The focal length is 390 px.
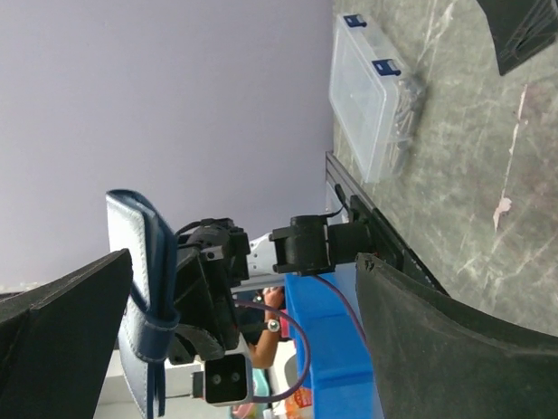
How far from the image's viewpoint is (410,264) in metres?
0.499

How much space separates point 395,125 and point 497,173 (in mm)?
137

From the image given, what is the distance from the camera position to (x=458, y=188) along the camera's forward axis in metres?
0.377

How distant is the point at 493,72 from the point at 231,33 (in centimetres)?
53.6

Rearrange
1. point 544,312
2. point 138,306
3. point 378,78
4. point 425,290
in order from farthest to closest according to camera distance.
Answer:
point 378,78 > point 544,312 > point 138,306 > point 425,290

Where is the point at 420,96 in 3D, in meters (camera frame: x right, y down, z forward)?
(0.146, -0.117, 0.414)

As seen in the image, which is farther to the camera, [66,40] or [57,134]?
[57,134]

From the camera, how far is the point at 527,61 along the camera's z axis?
273mm

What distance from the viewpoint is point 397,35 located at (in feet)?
1.516

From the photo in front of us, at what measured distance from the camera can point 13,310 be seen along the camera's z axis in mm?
83

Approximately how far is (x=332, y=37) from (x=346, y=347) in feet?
1.901

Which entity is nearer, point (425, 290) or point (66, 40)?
point (425, 290)

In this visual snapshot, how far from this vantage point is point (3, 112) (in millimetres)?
741

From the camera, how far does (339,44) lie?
0.534 meters

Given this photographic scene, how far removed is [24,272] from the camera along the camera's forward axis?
0.923 m

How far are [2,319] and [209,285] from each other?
0.864 feet

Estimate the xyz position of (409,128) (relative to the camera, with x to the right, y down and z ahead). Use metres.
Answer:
(0.144, -0.089, 0.443)

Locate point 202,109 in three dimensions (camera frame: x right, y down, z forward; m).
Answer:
(-0.155, -0.201, 0.780)

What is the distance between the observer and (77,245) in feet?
2.941

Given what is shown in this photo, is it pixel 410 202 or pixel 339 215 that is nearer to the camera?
pixel 410 202

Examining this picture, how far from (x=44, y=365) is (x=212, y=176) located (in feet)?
2.549

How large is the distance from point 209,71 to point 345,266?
1.529 feet

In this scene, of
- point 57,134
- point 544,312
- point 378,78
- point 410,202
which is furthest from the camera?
point 57,134
